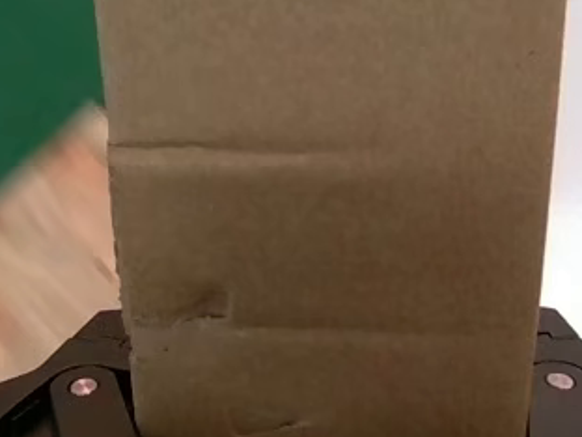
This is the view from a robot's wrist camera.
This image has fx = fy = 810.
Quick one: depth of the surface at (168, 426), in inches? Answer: Approximately 4.4 in.
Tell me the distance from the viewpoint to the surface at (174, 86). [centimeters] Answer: Approximately 9.8 cm.
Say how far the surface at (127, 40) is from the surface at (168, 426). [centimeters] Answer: Approximately 5.2 cm.
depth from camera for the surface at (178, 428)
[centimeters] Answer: Approximately 11.2 cm.
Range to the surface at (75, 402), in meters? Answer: Approximately 0.117 m.
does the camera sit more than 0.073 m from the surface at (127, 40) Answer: Yes.
